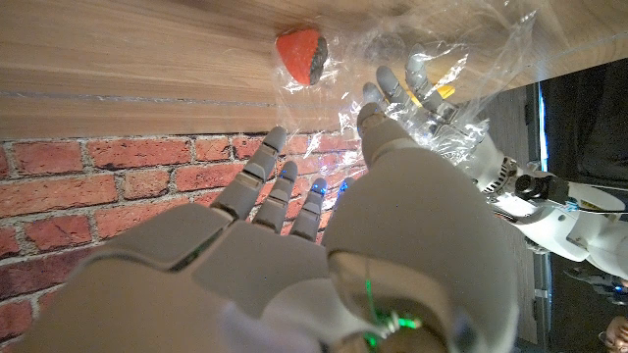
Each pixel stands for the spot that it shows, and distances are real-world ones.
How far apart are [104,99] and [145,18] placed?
20.3cm

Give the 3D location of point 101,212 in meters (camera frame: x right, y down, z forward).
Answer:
(-0.471, 0.056, 0.474)

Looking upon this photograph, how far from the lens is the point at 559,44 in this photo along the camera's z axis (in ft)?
1.101

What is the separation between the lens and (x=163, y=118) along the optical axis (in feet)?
1.347

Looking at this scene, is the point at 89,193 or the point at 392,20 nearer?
the point at 392,20

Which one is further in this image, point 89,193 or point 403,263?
point 89,193

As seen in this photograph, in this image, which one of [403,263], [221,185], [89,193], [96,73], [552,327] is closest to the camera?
[403,263]

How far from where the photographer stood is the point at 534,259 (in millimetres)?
1522

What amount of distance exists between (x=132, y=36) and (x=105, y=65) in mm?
67

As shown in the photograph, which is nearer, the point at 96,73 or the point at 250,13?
the point at 250,13

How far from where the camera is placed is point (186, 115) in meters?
0.413

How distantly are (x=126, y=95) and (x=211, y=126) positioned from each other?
230mm

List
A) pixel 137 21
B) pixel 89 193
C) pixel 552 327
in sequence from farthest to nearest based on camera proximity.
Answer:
pixel 552 327, pixel 89 193, pixel 137 21

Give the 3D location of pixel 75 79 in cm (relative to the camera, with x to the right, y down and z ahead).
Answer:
(-26.1, -10.4, 23.4)

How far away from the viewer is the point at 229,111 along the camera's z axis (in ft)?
1.404

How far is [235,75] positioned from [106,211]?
1.476ft

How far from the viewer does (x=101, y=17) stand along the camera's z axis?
0.156 metres

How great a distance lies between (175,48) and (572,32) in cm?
50.1

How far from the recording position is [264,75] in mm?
293

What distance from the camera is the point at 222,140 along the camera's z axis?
0.624 meters

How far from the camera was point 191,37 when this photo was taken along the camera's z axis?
0.631ft

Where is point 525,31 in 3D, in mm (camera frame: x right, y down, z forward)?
(263, -179, 276)

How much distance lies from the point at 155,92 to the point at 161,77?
0.048 metres
